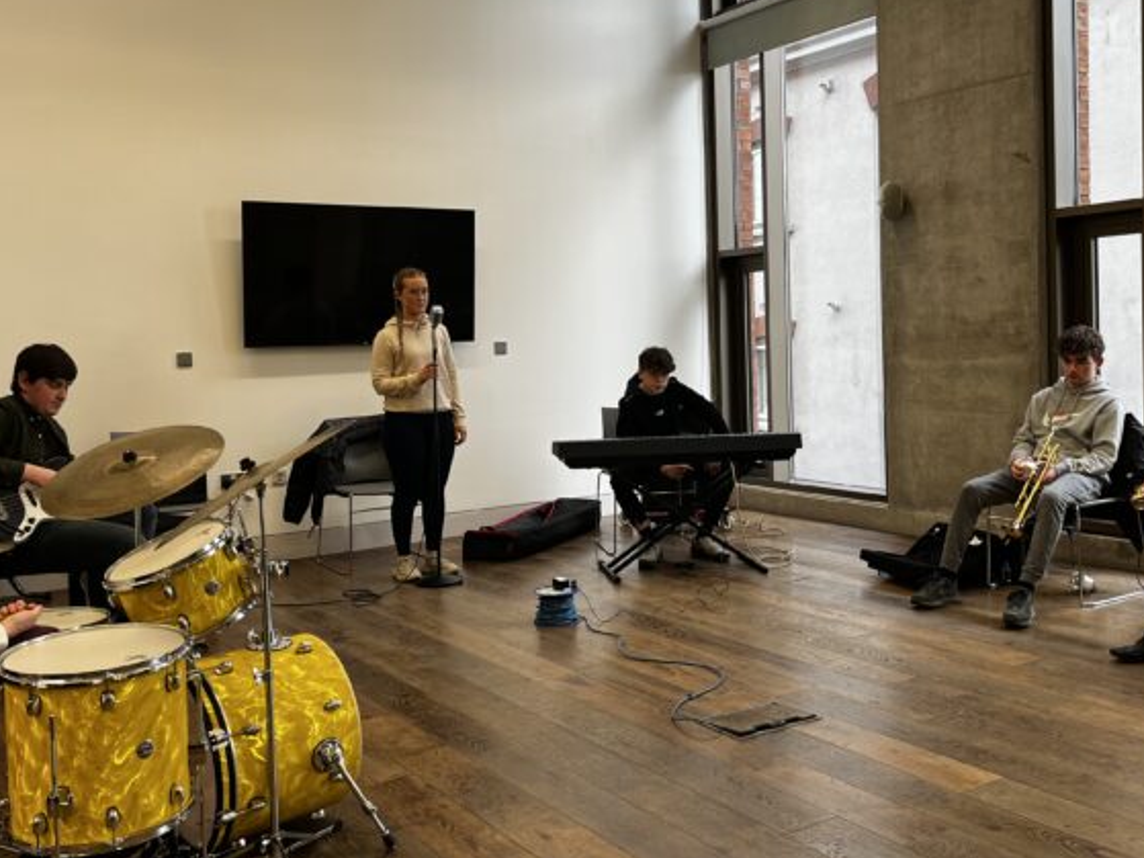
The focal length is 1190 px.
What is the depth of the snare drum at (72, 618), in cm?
311.7
